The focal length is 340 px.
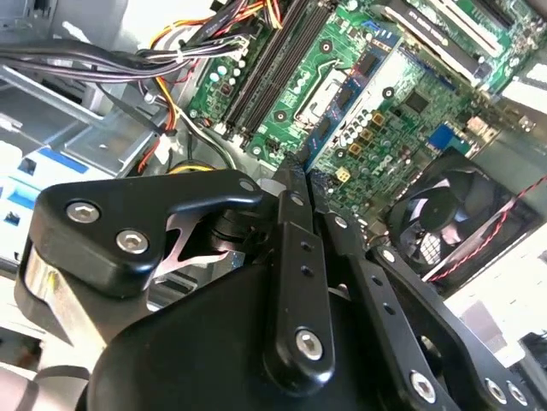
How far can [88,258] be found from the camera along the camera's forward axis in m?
0.068

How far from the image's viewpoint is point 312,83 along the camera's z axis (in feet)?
1.038

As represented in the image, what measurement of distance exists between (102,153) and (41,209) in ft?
0.526

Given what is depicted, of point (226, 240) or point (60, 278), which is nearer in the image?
point (60, 278)

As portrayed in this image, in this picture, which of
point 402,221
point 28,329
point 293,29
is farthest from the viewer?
point 28,329

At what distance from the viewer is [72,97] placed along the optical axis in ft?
1.064

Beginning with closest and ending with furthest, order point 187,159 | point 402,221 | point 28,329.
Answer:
1. point 402,221
2. point 187,159
3. point 28,329

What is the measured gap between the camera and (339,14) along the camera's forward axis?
11.28 inches

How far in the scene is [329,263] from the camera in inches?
4.22

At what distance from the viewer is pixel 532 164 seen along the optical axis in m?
0.251

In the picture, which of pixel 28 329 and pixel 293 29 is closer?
pixel 293 29

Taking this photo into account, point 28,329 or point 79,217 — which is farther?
point 28,329

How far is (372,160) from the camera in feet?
1.173

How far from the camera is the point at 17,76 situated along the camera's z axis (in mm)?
219

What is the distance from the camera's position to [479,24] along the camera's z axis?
0.950ft

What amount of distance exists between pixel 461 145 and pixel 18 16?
1.346ft

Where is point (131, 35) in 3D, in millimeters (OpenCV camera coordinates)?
(-130, -156, 311)

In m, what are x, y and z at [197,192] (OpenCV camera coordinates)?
(-0.022, -0.003, 0.099)

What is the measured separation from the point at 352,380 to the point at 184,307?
0.037 m

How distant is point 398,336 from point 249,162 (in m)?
0.307

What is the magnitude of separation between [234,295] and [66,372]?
44.4 cm

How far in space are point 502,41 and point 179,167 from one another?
1.031 ft

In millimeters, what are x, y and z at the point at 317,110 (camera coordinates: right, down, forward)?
(44, -90, 325)
